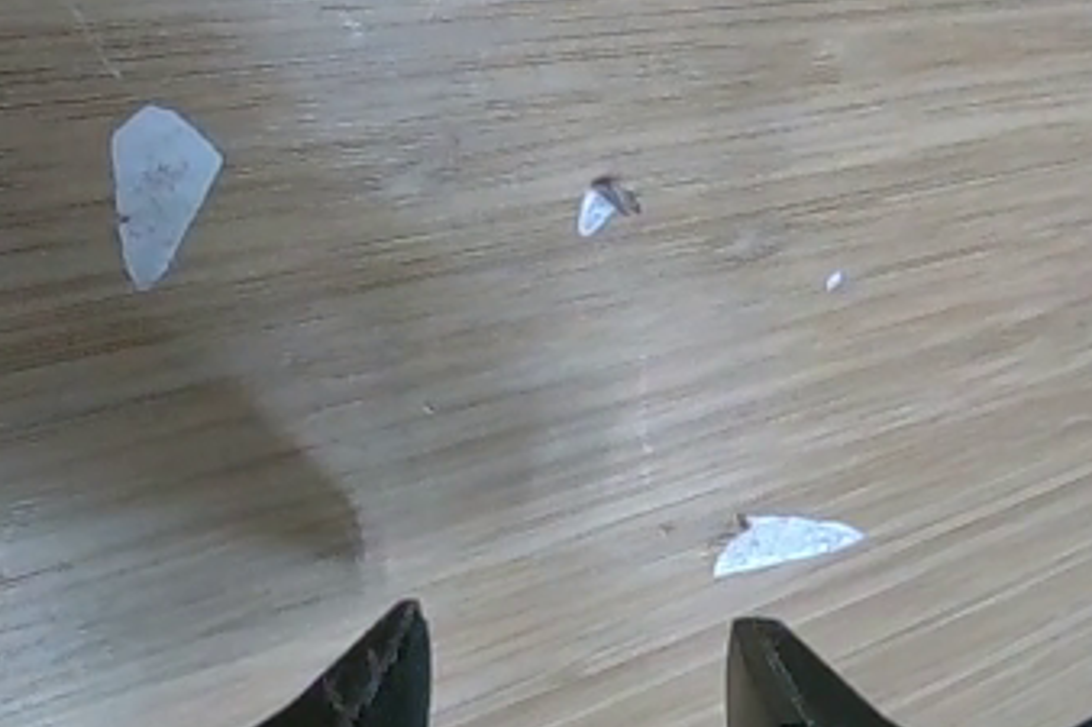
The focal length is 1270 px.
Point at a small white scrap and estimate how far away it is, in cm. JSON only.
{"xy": [169, 169], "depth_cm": 10.5}
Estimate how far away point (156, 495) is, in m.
0.126
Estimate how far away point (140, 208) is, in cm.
10.6
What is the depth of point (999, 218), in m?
0.181
